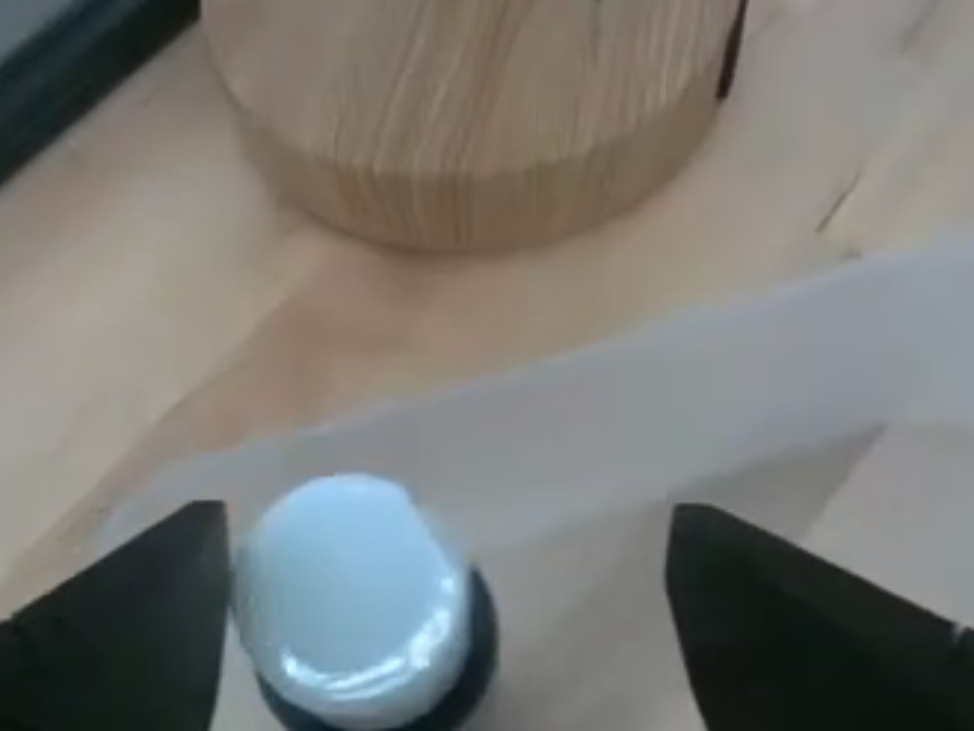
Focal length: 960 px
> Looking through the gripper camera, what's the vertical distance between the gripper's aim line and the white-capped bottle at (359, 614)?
A correction of 0.5 cm down.
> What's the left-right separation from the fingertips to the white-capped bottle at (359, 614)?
Roughly 1.3 cm left for the white-capped bottle at (359, 614).
